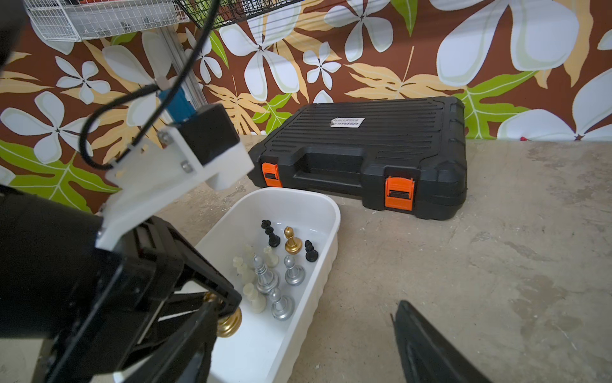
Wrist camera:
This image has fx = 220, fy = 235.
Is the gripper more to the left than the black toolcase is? yes
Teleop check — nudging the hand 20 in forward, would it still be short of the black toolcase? no
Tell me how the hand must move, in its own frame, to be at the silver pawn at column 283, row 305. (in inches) 1.0 left; 5.3 down; 4.2 forward
